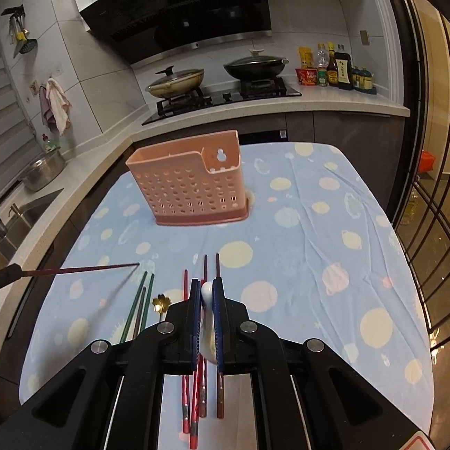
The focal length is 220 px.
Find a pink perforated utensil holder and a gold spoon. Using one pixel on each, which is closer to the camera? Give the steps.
Pink perforated utensil holder: at (189, 180), depth ≈ 33.1 cm
Gold spoon: at (162, 302), depth ≈ 29.4 cm
Depths: 29.4 < 33.1
Closer to the camera: gold spoon
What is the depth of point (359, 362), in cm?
16.8
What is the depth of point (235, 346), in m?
0.066
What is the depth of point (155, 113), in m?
1.056
